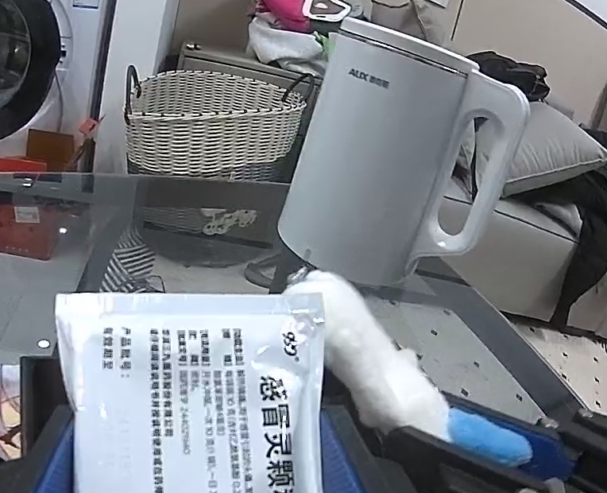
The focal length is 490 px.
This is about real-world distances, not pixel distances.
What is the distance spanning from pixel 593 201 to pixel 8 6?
1.77m

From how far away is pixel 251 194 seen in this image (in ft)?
1.87

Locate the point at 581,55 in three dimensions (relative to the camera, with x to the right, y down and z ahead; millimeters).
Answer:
(1325, -883, 1867)

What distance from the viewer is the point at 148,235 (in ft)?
1.42

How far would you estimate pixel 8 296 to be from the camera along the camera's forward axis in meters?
0.30

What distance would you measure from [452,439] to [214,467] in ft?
0.26

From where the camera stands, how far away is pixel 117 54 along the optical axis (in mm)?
1138

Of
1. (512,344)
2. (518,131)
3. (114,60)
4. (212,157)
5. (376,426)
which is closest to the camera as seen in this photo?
(376,426)

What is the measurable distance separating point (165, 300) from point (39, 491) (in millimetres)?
58

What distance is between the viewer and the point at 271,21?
1.40 m

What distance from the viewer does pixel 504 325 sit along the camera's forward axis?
47.3cm

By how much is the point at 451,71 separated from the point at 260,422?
35.0cm

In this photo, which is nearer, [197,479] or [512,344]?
[197,479]

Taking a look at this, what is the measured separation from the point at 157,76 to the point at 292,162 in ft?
1.33

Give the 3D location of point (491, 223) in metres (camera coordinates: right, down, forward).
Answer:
(0.527, -0.072, 1.289)

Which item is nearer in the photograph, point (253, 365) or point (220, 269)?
point (253, 365)

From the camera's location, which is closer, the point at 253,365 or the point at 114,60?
the point at 253,365

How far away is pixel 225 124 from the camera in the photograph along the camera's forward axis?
1.01 meters

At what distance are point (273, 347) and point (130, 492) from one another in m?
0.05

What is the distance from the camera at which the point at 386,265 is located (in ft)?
1.50

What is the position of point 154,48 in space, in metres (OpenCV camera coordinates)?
(-0.364, -0.522, 1.155)

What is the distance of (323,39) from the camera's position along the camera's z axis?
1395 millimetres

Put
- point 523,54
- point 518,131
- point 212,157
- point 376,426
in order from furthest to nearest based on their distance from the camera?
point 523,54 > point 212,157 > point 518,131 > point 376,426
